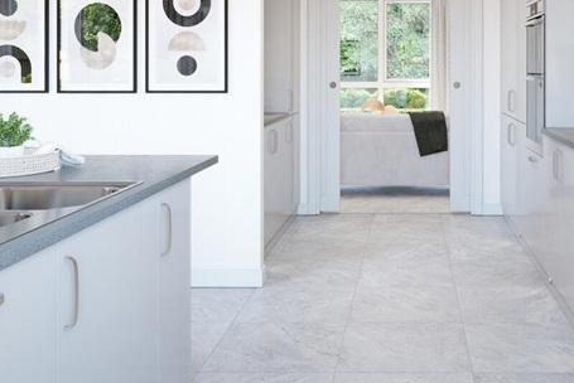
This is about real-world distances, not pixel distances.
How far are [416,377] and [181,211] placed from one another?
1.12 m

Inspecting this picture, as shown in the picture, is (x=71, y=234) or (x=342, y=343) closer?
(x=71, y=234)

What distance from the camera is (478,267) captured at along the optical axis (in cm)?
401

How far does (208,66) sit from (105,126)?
0.68m

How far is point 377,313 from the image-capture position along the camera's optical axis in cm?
335

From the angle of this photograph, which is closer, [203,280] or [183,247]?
[183,247]

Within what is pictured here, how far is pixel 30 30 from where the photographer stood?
13.1ft

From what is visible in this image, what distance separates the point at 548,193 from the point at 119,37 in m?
2.51

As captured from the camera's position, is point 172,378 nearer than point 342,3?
Yes

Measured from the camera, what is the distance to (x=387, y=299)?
3538 millimetres

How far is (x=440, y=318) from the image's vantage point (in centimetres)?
324

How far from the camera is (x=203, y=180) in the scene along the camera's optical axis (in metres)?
3.93

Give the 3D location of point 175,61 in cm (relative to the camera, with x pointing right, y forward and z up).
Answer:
(-61, 389, 74)

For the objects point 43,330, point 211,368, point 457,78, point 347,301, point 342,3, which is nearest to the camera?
point 43,330

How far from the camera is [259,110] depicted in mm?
3866

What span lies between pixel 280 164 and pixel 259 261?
1030mm

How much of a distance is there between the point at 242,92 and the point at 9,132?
1854mm

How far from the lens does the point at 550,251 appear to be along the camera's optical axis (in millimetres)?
3412

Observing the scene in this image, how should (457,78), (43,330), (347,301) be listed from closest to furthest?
(43,330)
(347,301)
(457,78)

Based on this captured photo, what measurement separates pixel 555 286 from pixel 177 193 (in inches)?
82.7

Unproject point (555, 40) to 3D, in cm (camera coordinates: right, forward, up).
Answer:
(152, 361, 85)

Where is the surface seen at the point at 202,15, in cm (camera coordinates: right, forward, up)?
(-46, 381, 98)

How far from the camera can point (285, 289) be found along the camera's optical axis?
3.84m
